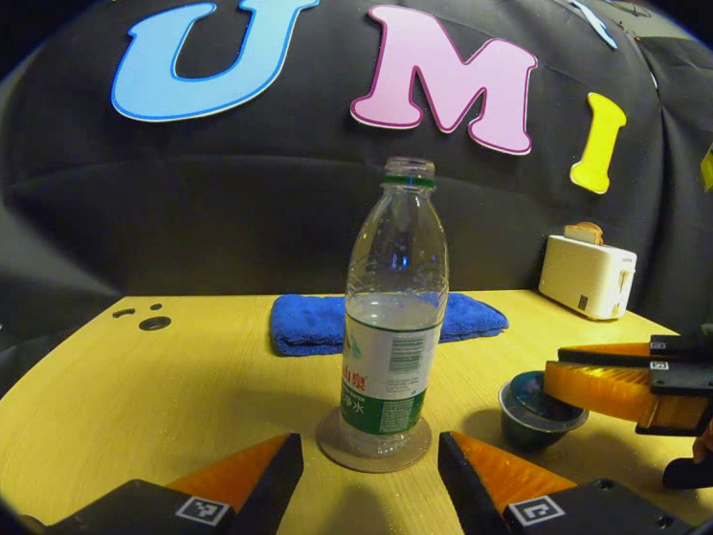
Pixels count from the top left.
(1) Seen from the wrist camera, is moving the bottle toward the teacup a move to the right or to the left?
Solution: Right
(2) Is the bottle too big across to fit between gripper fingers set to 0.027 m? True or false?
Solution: True
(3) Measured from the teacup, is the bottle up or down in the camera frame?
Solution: Up
